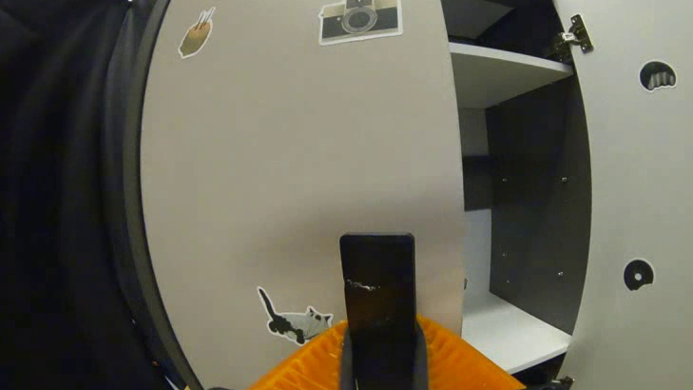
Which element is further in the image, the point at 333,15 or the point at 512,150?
the point at 512,150

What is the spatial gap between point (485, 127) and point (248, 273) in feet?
1.761

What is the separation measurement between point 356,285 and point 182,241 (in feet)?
0.441

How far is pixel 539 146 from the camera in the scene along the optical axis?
1.279 ft

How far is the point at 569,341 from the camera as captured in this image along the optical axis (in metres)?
0.303

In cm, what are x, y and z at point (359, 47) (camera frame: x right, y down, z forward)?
(0.5, -8.9, 14.4)

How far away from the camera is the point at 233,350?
181 millimetres

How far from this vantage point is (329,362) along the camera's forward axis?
3.92 inches

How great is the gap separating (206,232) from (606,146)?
1.300ft

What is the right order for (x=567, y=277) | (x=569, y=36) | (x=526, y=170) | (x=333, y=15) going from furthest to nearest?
(x=526, y=170) → (x=567, y=277) → (x=569, y=36) → (x=333, y=15)

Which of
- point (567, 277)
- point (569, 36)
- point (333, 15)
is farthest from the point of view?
point (567, 277)

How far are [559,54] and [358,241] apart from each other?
15.99 inches

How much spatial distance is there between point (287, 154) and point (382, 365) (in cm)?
12.7

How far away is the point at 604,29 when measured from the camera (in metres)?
0.196

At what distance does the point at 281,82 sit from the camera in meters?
0.156

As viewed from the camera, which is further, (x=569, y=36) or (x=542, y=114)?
(x=542, y=114)

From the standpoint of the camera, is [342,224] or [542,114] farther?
[542,114]

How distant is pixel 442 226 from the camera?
5.49 inches

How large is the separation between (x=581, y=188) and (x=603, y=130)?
95 mm

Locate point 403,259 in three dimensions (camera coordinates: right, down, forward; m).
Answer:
(0.021, 0.027, 0.110)

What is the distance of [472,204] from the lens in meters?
0.554

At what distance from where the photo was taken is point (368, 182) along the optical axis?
14.9cm

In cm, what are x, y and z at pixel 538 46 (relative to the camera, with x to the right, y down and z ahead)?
(27.7, -25.2, 33.2)
